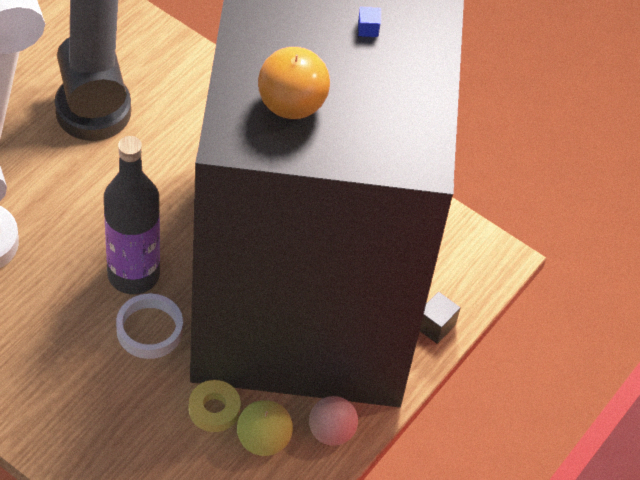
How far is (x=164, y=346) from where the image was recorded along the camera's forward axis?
2268 mm

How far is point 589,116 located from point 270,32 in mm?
1935

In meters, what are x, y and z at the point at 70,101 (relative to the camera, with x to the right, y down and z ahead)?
(-0.370, -0.205, 2.412)

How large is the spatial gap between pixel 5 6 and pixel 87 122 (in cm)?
54.1

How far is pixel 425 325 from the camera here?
7.616ft

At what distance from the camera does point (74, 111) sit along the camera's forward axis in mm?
2434

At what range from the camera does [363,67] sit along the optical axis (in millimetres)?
1955

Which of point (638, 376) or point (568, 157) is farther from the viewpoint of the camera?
point (568, 157)

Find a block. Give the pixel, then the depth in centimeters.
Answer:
[369,22], 196.3 centimeters

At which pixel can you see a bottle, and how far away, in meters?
(132, 223), 2.196 meters

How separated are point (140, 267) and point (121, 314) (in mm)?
72

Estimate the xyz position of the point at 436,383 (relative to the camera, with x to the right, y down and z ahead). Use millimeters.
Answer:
(164, 202, 2296)

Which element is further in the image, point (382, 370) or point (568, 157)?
point (568, 157)

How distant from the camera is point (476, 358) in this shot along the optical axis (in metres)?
3.385

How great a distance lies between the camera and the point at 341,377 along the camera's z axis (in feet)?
7.273

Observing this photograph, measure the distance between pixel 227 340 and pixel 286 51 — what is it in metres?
0.470

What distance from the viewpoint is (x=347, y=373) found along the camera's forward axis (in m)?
2.207

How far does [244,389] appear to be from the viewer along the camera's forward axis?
2267mm
